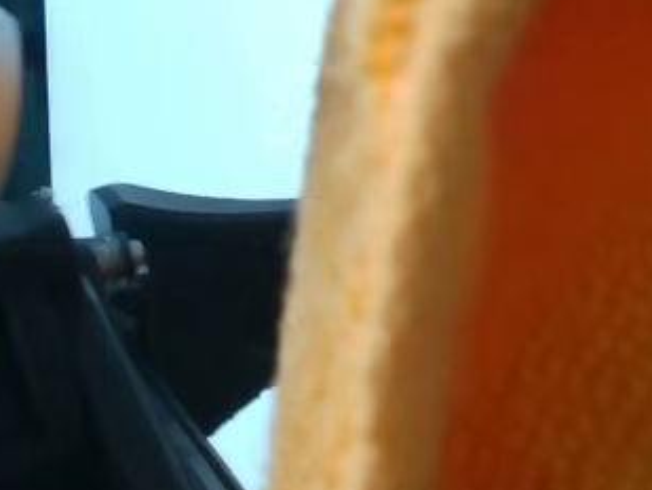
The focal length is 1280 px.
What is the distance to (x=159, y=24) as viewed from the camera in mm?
401

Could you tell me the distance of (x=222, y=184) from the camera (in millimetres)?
368

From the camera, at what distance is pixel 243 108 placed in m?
0.35

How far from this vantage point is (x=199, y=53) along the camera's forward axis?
0.37 metres

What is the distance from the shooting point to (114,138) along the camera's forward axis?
45.7cm

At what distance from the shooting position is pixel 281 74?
0.32 m

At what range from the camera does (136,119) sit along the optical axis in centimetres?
43.2

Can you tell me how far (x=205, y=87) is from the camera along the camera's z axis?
14.61 inches
